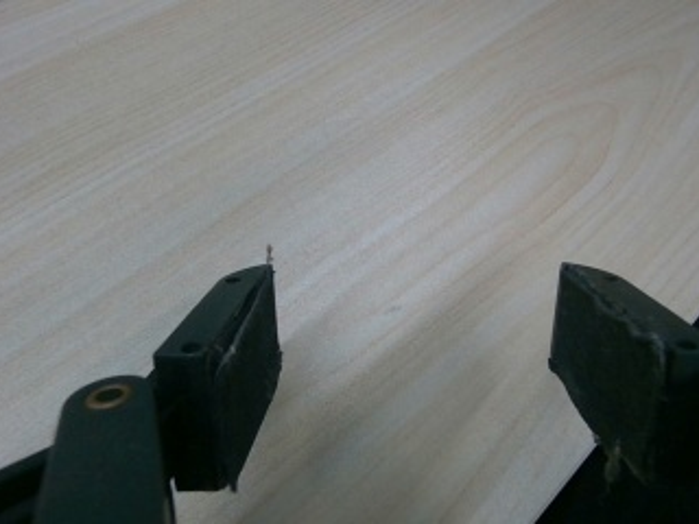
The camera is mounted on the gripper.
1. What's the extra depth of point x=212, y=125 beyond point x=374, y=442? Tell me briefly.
By about 1.4 in.
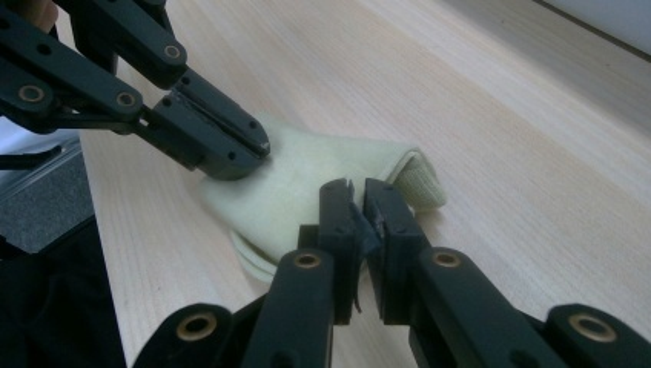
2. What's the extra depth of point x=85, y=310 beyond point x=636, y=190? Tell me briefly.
By about 4.5 in.
